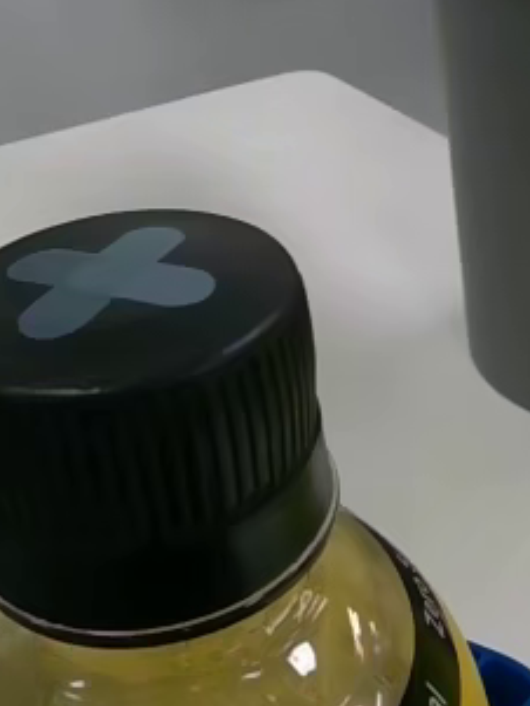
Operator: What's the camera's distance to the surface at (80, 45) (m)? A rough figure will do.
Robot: ~1.7 m
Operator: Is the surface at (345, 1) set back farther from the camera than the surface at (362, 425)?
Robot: yes
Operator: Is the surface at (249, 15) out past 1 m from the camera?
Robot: yes
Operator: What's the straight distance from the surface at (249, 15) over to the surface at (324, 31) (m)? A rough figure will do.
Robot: ~0.2 m
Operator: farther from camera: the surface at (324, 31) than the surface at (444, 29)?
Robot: yes
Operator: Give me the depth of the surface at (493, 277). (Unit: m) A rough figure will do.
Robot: ~0.5 m
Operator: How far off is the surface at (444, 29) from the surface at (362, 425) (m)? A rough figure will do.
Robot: ~0.2 m
